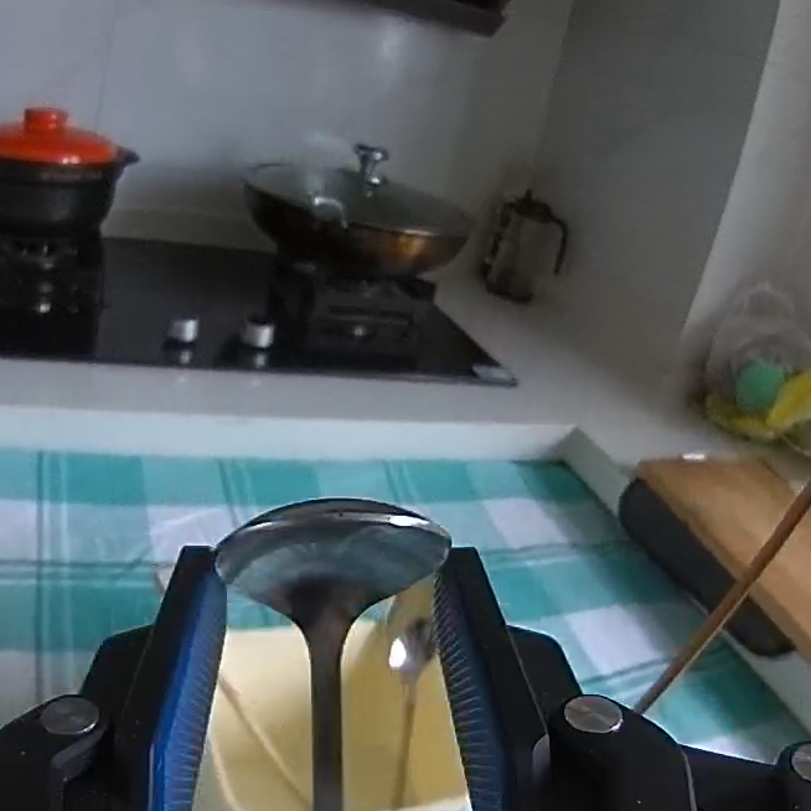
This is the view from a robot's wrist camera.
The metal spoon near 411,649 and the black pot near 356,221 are 58 cm apart.
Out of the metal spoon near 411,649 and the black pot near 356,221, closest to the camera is the metal spoon.
